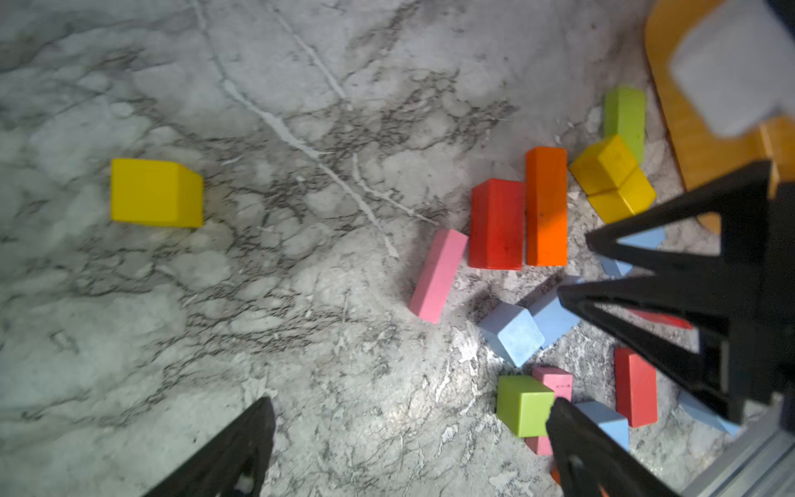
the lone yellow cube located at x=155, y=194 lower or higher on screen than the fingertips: higher
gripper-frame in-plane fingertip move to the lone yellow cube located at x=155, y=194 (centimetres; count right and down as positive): -12.8, -4.9
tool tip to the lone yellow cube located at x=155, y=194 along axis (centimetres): 7.7
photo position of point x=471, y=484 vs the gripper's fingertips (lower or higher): lower
